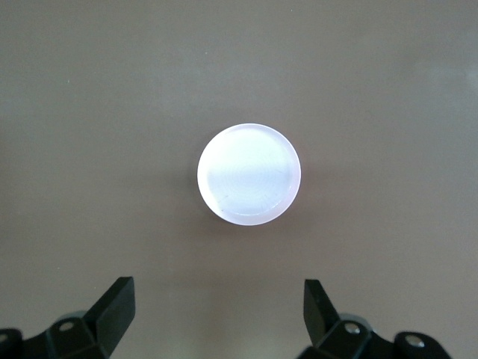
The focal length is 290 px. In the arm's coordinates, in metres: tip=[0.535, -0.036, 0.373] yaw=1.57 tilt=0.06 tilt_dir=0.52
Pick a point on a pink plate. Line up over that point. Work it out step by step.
Pink plate: at (249, 174)
Where the gripper would land: (227, 179)
Offset right in the image ≈ 0.040 m
Offset up in the image ≈ 0.008 m
Image right, in the arm's axes = (cos(yaw), sin(yaw)) = (cos(1.57), sin(1.57)) = (0.001, 1.000)
Image up, in the arm's axes = (-sin(yaw), cos(yaw)) = (-1.000, 0.001)
Move = offset right × image right + offset up × image up = 0.040 × (0.001, 1.000) + 0.008 × (-1.000, 0.001) = (-0.008, 0.040) m
New position = tip + move = (0.535, -0.036) + (-0.008, 0.040) = (0.527, 0.004) m
Distance to move = √((-0.008)² + 0.040²) = 0.041 m
Already lined up (within 0.02 m)? 0.041 ≥ 0.02, so no
